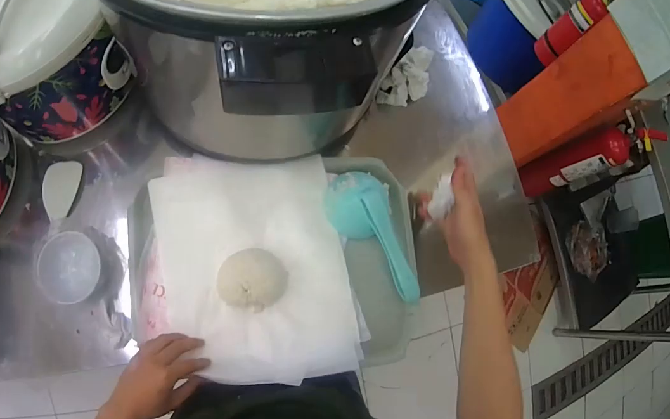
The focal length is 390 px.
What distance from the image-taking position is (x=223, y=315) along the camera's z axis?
1.633 feet

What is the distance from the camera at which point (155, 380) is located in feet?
1.25

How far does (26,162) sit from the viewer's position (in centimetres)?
50.8

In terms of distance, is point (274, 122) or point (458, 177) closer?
point (458, 177)

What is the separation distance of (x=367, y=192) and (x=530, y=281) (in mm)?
1396

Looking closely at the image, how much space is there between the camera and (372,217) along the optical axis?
20.70 inches

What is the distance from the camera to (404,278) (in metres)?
0.53

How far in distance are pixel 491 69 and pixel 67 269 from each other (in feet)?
5.72

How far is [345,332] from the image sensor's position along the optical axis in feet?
1.68

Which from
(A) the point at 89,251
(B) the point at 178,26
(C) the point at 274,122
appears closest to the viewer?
(B) the point at 178,26

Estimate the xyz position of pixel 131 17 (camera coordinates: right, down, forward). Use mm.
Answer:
(-158, -169, 269)

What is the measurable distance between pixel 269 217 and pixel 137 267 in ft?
0.65

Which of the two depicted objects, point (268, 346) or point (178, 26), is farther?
point (268, 346)

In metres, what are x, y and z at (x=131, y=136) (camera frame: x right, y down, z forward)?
(-0.359, -0.142, 0.629)

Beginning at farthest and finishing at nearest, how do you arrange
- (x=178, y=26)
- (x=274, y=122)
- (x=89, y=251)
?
(x=274, y=122) → (x=89, y=251) → (x=178, y=26)

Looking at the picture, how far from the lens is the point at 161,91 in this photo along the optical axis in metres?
0.45

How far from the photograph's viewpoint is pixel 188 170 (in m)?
0.52

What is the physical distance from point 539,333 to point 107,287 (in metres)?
1.73

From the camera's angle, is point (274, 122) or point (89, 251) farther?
point (274, 122)

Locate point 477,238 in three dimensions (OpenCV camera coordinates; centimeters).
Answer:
(17.4, 3.0, 44.9)

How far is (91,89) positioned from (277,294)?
15.12 inches

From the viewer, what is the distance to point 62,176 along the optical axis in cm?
48.2

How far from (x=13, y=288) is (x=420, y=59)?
770 millimetres
